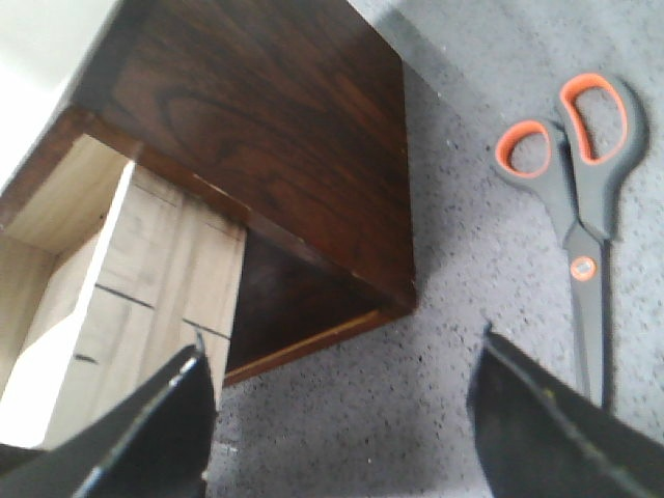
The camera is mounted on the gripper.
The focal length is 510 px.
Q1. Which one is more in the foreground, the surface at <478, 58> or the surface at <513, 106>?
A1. the surface at <513, 106>

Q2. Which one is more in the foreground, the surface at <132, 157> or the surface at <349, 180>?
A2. the surface at <132, 157>

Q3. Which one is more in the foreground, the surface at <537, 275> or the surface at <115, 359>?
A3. the surface at <115, 359>

